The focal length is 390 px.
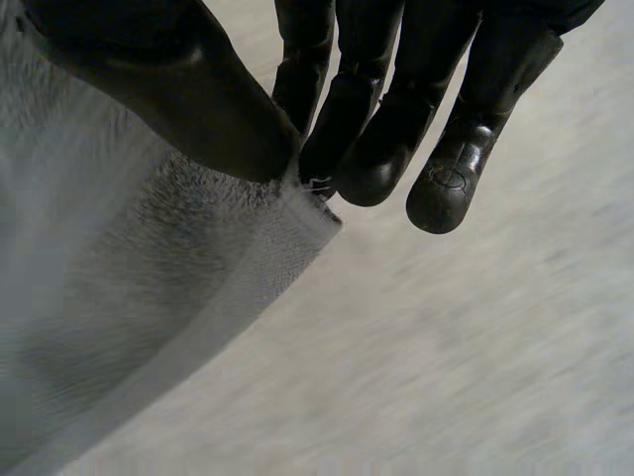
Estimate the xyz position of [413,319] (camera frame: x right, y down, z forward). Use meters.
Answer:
(0.142, 0.120, 0.553)

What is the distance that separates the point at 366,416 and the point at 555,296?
0.33m

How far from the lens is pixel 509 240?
58.0 cm

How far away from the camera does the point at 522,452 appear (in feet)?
1.78

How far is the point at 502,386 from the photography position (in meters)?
0.55

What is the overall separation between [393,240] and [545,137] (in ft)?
0.97

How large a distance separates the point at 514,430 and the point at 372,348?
0.770 ft

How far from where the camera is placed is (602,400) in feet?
1.86

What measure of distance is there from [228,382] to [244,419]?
5.3 cm

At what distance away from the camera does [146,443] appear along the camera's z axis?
49.0cm

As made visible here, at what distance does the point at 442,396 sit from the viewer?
21.35 inches

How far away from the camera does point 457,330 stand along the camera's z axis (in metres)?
0.56

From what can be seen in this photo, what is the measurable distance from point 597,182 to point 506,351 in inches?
11.82

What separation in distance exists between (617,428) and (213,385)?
58.2 centimetres

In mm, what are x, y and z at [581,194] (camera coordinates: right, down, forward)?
(414, -62, 597)

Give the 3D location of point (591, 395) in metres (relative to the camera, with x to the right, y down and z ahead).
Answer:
(0.407, 0.234, 0.565)

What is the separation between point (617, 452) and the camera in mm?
559

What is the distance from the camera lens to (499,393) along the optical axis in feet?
1.81
